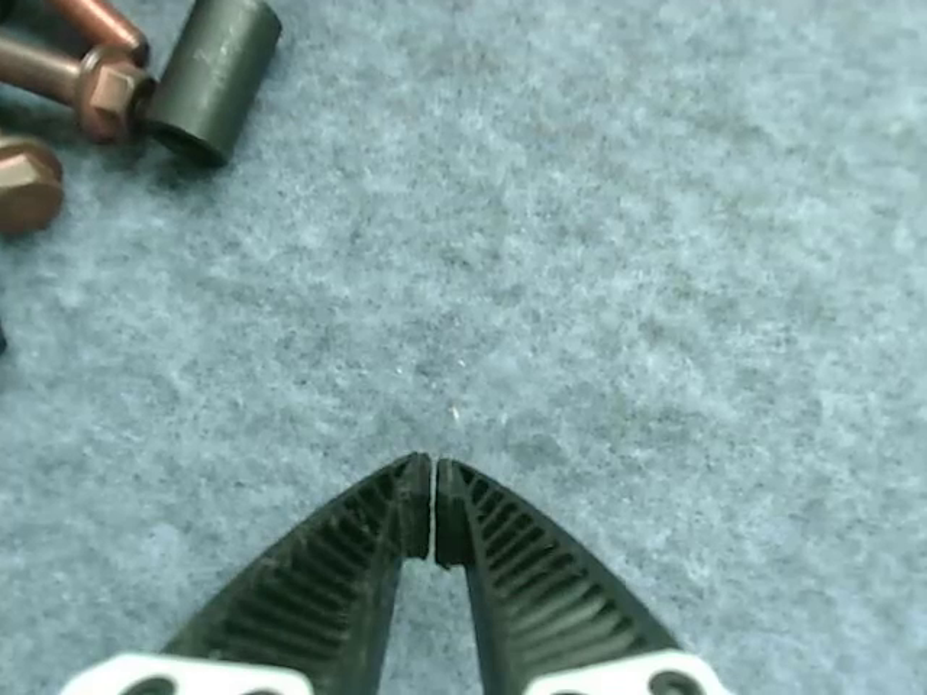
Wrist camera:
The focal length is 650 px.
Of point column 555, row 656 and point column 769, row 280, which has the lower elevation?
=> point column 769, row 280
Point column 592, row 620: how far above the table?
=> approx. 1.9 inches
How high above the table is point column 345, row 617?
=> approx. 1.9 inches
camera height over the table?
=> approx. 5.4 inches
